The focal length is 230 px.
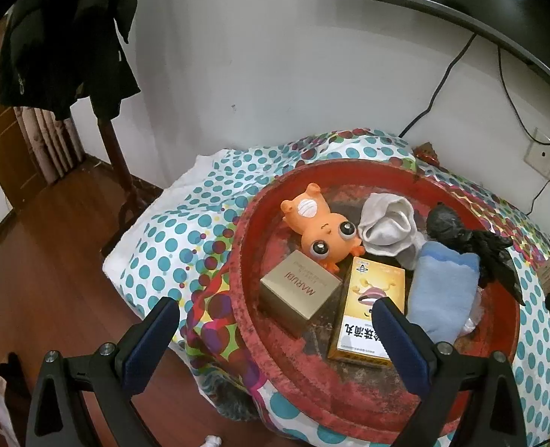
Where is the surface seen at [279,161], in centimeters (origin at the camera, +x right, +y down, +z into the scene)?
(1.2, -14.9, 54.8)

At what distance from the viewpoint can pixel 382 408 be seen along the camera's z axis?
0.120 m

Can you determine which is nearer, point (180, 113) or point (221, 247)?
point (221, 247)

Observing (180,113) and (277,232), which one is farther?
(180,113)

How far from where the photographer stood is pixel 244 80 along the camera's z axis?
515mm

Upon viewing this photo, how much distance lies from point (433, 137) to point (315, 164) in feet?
1.008

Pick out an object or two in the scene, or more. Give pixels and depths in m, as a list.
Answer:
- orange toy (325, 233): 0.193 m
- white sock (387, 231): 0.194 m
- gold box (299, 293): 0.149 m
- black bag (468, 244): 0.162 m
- blue cloth (444, 293): 0.138 m
- yellow box (366, 312): 0.153 m

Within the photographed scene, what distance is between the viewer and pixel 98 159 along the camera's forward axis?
1555 mm

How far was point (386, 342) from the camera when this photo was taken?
0.272 feet

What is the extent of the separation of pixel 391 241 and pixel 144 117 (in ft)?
3.404

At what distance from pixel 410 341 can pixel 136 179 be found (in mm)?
1483

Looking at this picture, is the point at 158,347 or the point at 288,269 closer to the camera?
the point at 158,347

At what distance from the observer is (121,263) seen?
14.53 inches

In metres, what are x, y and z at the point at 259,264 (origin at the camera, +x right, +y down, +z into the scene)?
(-0.015, 0.039, 0.217)

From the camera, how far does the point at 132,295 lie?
1.091 ft

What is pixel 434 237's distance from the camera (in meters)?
0.192

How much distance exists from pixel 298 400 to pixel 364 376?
70 millimetres

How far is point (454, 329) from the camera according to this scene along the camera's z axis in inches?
4.78
